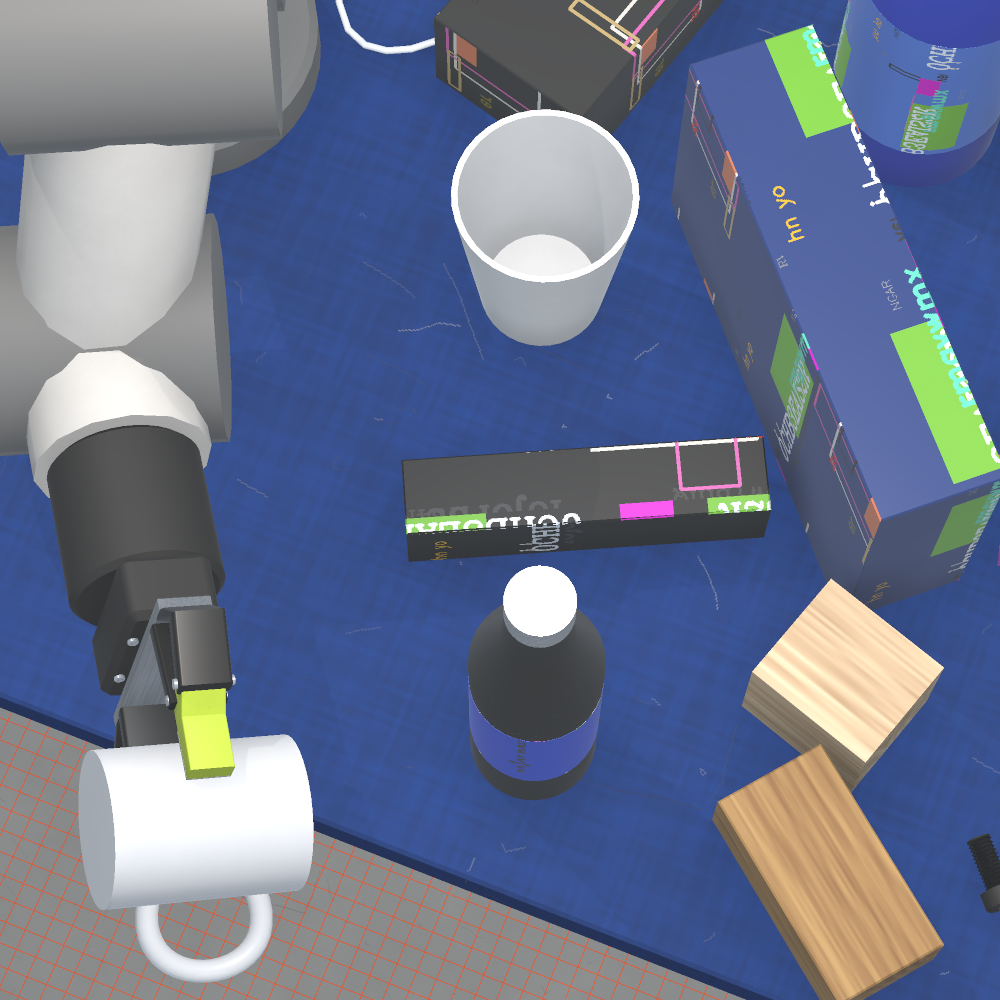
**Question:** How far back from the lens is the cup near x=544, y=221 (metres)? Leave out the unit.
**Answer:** 1.54

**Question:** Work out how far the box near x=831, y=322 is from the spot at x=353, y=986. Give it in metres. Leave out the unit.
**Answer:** 0.90

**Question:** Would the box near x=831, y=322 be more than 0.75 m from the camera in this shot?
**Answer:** yes

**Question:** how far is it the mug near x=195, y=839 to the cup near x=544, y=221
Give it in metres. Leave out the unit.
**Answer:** 0.40

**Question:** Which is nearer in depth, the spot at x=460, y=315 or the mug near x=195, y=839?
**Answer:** mug near x=195, y=839

